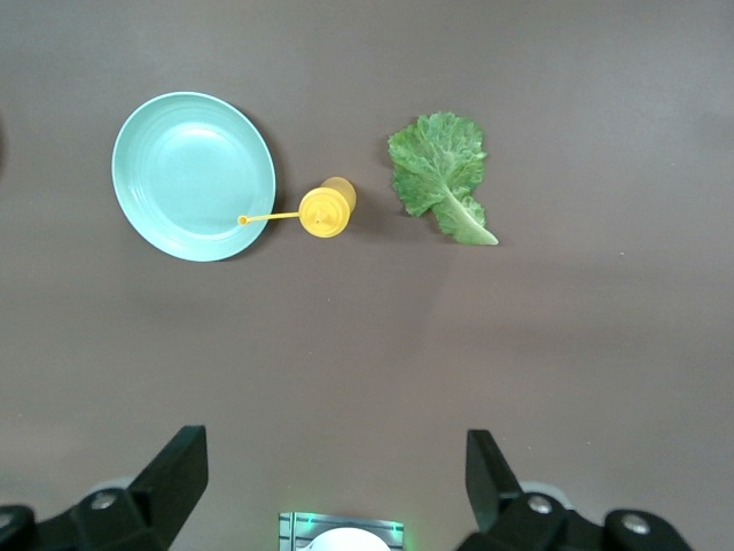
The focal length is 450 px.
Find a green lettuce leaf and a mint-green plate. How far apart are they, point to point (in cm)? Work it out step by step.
Green lettuce leaf: pixel (437, 154), depth ~ 51.8 cm
Mint-green plate: pixel (192, 163), depth ~ 54.3 cm
Gap across the image ~ 29.7 cm
Depth gap = 54.3 - 51.8 = 2.5 cm
Straight-line distance = sqrt(gap across the image**2 + depth gap**2) = sqrt(29.7**2 + 2.5**2) = 29.8 cm
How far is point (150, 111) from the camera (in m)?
0.51
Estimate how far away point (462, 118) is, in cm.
51.7
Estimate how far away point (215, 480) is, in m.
0.69
